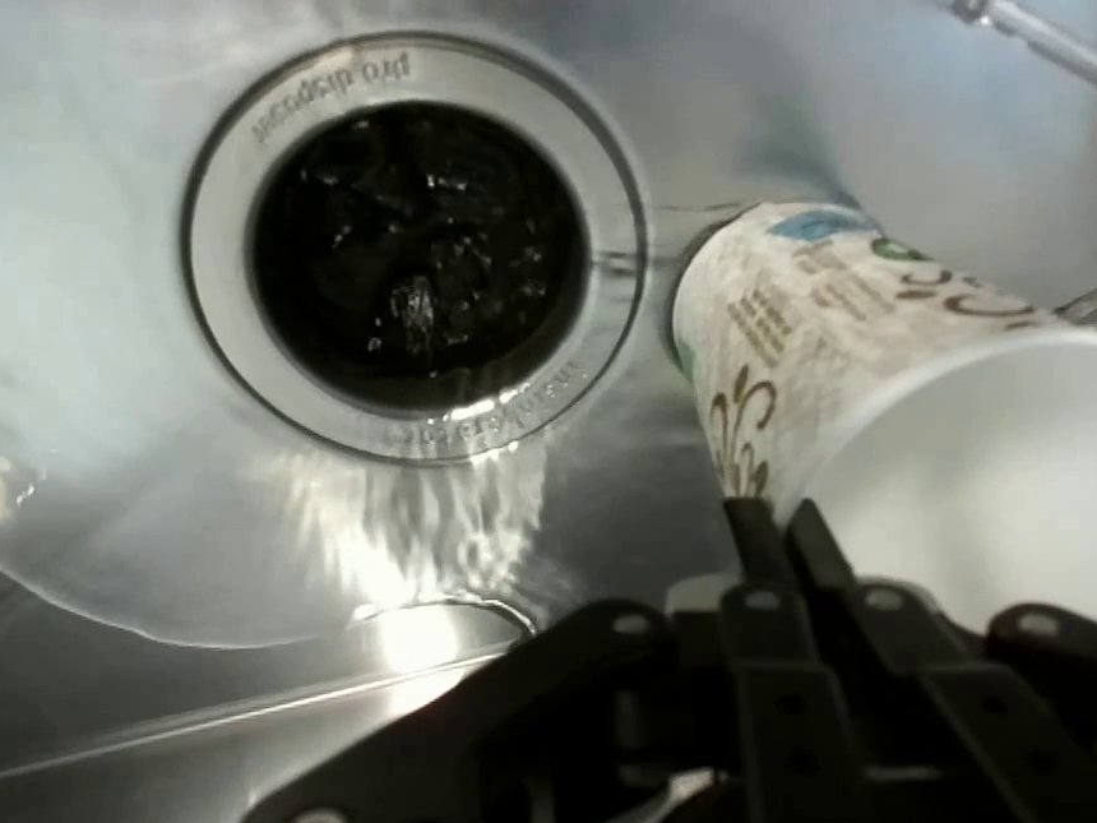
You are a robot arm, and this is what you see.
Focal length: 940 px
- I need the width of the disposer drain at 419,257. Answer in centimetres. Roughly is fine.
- Roughly 12 cm.
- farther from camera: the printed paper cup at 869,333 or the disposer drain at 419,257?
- The disposer drain.
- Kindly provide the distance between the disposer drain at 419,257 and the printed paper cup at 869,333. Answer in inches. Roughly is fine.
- Roughly 6 in.
